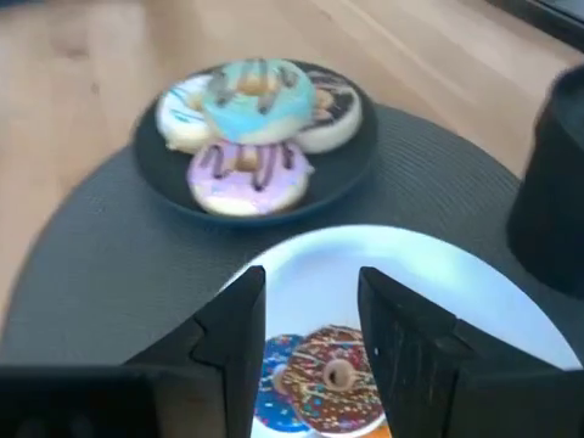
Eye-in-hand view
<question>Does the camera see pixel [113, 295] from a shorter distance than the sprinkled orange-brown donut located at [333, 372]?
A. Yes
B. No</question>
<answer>B</answer>
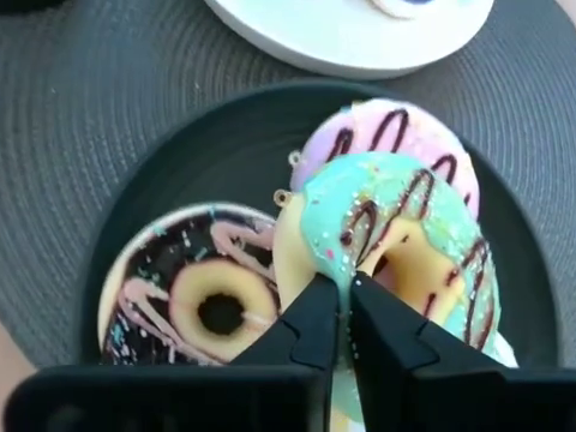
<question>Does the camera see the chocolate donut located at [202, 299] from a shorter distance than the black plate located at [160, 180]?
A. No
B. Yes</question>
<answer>B</answer>
